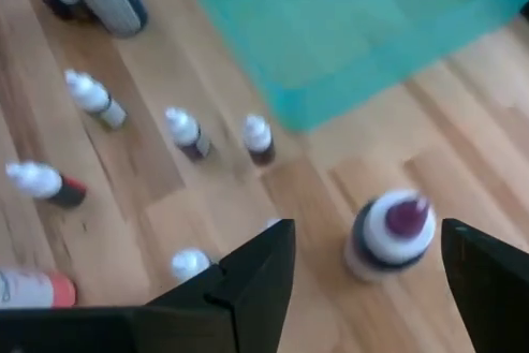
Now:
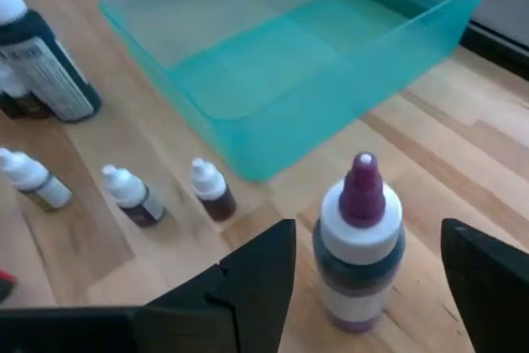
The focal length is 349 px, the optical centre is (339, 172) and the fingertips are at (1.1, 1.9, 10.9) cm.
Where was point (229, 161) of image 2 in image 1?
[273, 111]
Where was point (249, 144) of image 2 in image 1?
[298, 106]
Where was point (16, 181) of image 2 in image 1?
[83, 105]
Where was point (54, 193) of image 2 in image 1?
[113, 116]
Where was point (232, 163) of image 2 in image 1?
[277, 114]
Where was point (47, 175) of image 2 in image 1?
[108, 99]
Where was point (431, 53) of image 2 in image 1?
[487, 23]
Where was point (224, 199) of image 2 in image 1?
[268, 151]
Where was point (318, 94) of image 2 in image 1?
[369, 67]
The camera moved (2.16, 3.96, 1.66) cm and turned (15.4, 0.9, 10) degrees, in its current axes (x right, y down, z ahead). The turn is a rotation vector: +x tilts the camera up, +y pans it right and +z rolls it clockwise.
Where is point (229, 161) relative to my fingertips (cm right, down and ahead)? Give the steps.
Match in image 1: (273, 111)
Lens distortion: small
With the camera's turn undone = (273, 111) rotated by (-15.4, -0.9, -10) degrees = (266, 218)
Shift in y = 218 - 161 = 57 px
Pixels from centre = 218 - 172 = 46 px
Depth = (focal length × move down - pixels from centre × move ahead) / shift = (349 × 3.96 - 46 × 1.66) / 57 = (1382.04 - 76.36) / 57 = 1305.68 / 57 = 22.9 cm
Right of the camera = (x - centre x) × depth / focal length = (229 - 339) × 22.9 / 349 = -7.2 cm
Down from the camera = (y - centre y) × depth / focal length = (161 - 172) × 22.9 / 349 = -0.7 cm
From the fingertips = (right, down, depth) - fingertips = (-7.2, -0.7, 22.9) - (1.1, 1.9, 10.9) = (-8.3, -2.6, 12.0) cm
If I closed now, would that point be between the fingertips? no
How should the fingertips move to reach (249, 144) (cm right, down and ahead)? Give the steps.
Match in image 1: (298, 106)
Lens distortion: small
With the camera's turn undone = (298, 106) rotated by (-15.4, -0.9, -10) degrees = (290, 209)
Shift in y = 209 - 144 = 65 px
Pixels from centre = 209 - 172 = 37 px
Depth = (focal length × move down - pixels from centre × move ahead) / shift = (349 × 3.96 - 37 × 1.66) / 65 = (1382.04 - 61.42) / 65 = 1320.62 / 65 = 20.3 cm
Right of the camera = (x - centre x) × depth / focal length = (249 - 339) × 20.3 / 349 = -5.2 cm
Down from the camera = (y - centre y) × depth / focal length = (144 - 172) × 20.3 / 349 = -1.6 cm
From the fingertips = (right, down, depth) - fingertips = (-5.2, -1.6, 20.3) - (1.1, 1.9, 10.9) = (-6.3, -3.5, 9.4) cm
If I closed now, would that point be between the fingertips? no
